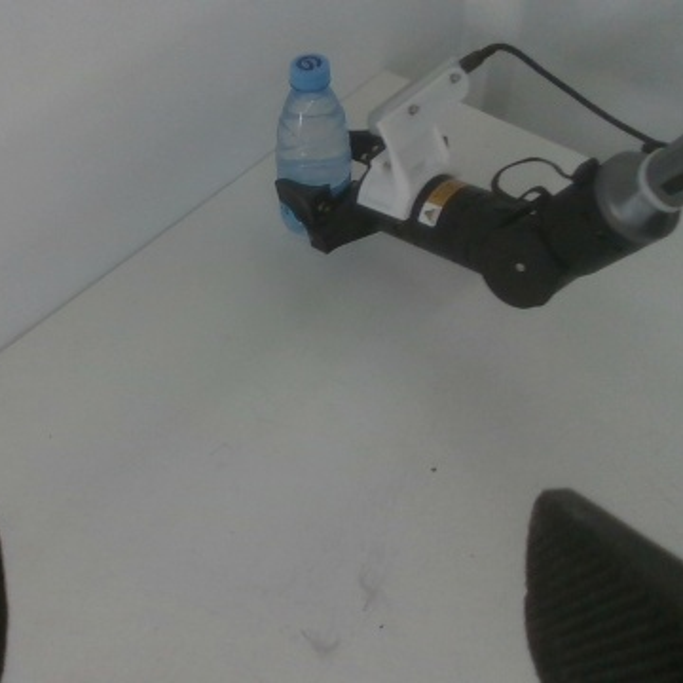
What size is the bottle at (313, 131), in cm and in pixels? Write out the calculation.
Real size ≈ 10.0 cm
Endpoints: (313, 55), (313, 184)
Apparent size = 184 - 55 = 129 px
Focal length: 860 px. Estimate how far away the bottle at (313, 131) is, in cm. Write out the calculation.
Depth = focal length × real size / apparent size = 860 × 10.0 / 129 = 66.7 cm
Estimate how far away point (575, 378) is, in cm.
65.4
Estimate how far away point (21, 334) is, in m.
0.760
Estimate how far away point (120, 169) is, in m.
0.744
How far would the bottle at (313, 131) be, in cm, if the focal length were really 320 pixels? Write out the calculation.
Depth = focal length × real size / apparent size = 320 × 10.0 / 129 = 24.8 cm
